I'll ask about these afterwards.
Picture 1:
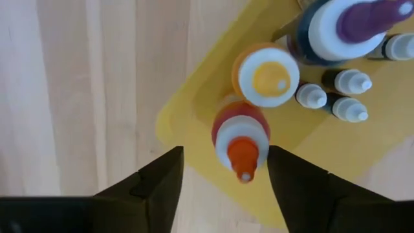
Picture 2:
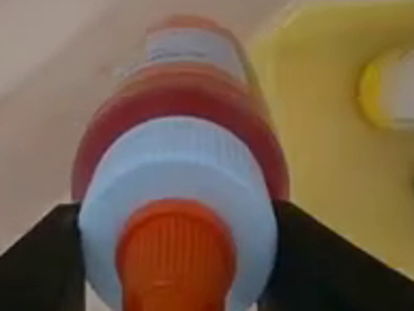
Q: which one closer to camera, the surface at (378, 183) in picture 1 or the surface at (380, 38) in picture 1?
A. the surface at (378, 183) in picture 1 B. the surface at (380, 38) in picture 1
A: B.
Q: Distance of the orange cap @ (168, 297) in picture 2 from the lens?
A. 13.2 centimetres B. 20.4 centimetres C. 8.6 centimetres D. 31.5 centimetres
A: C.
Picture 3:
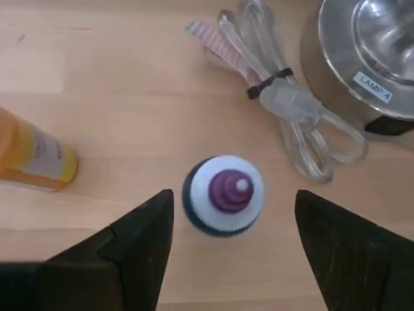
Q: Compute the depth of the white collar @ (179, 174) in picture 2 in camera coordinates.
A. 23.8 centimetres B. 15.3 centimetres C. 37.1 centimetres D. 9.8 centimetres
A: D.
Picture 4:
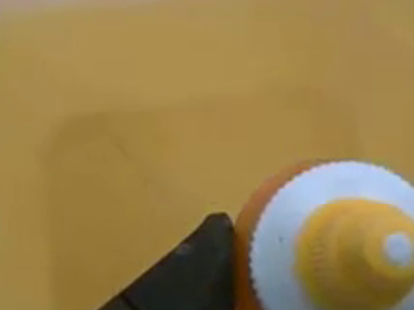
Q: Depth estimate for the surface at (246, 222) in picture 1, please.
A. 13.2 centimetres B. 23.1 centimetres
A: B.
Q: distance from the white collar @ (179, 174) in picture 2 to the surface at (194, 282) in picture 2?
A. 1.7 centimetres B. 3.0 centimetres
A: A.
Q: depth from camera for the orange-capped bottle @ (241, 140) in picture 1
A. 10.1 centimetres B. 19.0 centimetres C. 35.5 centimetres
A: A.
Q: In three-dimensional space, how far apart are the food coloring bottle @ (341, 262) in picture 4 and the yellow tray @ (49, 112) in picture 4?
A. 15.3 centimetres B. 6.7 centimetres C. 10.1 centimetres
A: A.
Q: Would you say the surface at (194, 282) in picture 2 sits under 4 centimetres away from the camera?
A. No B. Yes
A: A.
